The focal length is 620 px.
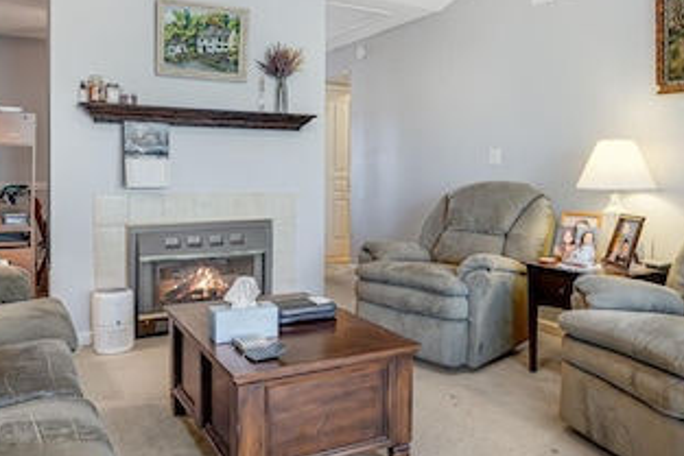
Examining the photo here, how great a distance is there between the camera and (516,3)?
438cm

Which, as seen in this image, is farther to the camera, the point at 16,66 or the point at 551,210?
the point at 16,66

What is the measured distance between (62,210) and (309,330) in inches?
89.2

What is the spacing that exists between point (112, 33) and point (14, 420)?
2969 mm

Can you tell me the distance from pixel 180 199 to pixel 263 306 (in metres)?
2.16

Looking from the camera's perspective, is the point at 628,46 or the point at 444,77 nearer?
the point at 628,46

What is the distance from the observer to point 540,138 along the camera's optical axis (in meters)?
4.23

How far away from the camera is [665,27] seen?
329 centimetres

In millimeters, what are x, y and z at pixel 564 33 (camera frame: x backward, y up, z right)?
(-3987, 1331, 1528)

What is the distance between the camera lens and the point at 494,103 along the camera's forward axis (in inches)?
182

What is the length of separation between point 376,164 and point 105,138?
2745 millimetres

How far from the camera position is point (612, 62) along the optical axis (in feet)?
12.0

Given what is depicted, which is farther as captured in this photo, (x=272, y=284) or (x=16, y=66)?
(x=16, y=66)

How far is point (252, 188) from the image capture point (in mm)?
4653

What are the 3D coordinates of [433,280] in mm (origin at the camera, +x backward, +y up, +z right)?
(-3441, -279, 526)

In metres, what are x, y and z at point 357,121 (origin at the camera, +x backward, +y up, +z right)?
(-6.42, 1.14, 0.19)

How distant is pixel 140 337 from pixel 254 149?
1494mm

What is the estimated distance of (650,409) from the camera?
217cm

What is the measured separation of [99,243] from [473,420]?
104 inches

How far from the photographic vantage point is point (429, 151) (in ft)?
17.7

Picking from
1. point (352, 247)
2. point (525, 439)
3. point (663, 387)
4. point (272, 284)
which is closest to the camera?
point (663, 387)

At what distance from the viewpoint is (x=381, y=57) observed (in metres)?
6.01

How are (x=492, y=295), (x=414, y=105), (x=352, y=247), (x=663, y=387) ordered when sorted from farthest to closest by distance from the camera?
(x=352, y=247) > (x=414, y=105) > (x=492, y=295) > (x=663, y=387)
